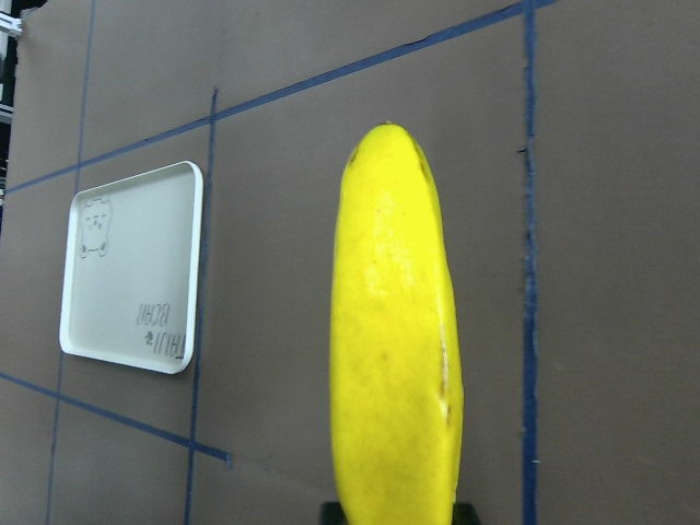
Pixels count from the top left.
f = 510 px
As seen in the photo, which lies farther from the camera: the point at (576, 49) or the point at (280, 42)?
A) the point at (576, 49)
B) the point at (280, 42)
B
As seen in the photo, which lies farther from the camera: the point at (622, 399) or the point at (105, 22)?
A) the point at (622, 399)
B) the point at (105, 22)
B
As seen in the photo, which lies farther from the camera: the point at (259, 271) or the point at (496, 93)?
A) the point at (259, 271)
B) the point at (496, 93)
A
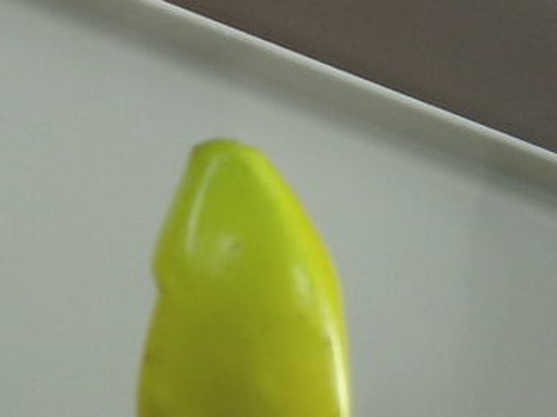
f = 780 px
As seen in the photo, which lies farther from the camera: the point at (334, 189) or the point at (302, 269)?
A) the point at (302, 269)
B) the point at (334, 189)
B
As seen in the photo, which lies farther from the camera: the point at (169, 407) or the point at (32, 117)?
A) the point at (169, 407)
B) the point at (32, 117)
B
